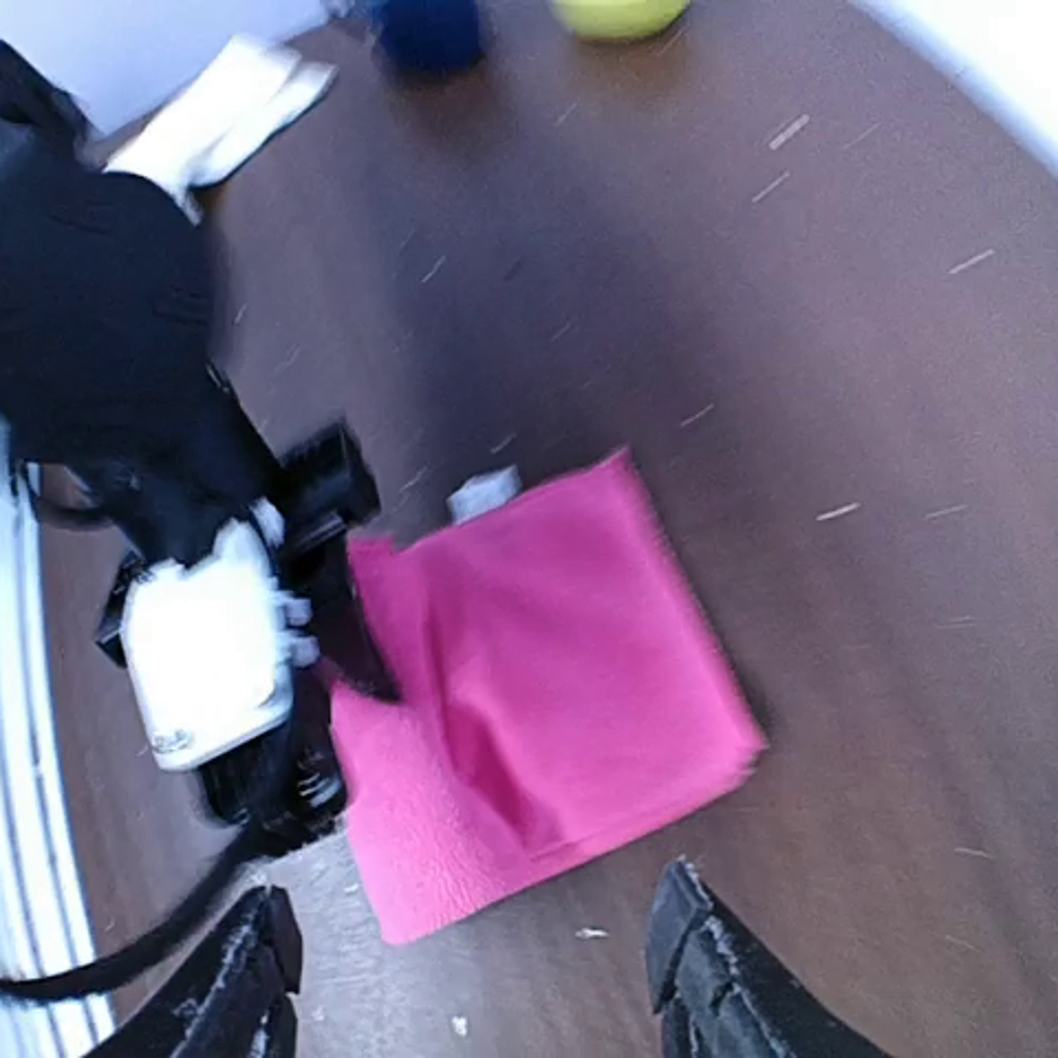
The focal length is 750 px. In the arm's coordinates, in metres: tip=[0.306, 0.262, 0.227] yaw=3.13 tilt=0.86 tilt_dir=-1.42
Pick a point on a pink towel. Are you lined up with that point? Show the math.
Pink towel: pixel (571, 717)
Where the gripper would land if it went straight down: (573, 872)
Offset right in the image ≈ 0.002 m
Offset up in the image ≈ 0.066 m
Image right, in the arm's axes = (cos(yaw), sin(yaw)) = (cos(3.13), sin(3.13)) = (-1.000, 0.012)
Image up, in the arm's axes = (-sin(yaw), cos(yaw)) = (-0.012, -1.000)
Move = offset right × image right + offset up × image up = 0.002 × (-1.000, 0.012) + 0.066 × (-0.012, -1.000) = (-0.003, -0.066) m
New position = tip + move = (0.306, 0.262) + (-0.003, -0.066) = (0.303, 0.196) m
Length of the move = √((-0.003)² + (-0.066)²) = 0.066 m
Lined up (within 0.02 m)? 0.066 ≥ 0.02, so no
